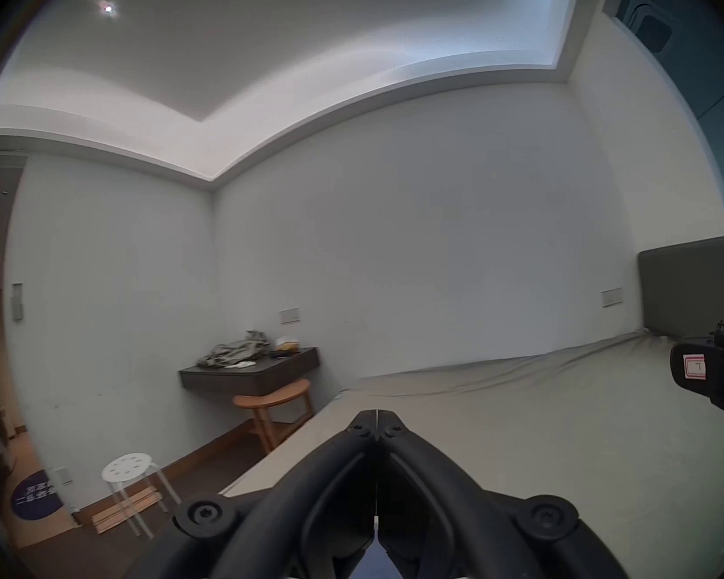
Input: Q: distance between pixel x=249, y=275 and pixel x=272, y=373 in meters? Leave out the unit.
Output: 1.00
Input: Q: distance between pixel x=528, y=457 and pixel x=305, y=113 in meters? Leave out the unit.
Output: 2.40
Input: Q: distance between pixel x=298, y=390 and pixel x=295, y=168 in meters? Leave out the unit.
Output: 1.59
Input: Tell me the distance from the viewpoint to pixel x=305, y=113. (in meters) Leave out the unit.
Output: 1.67
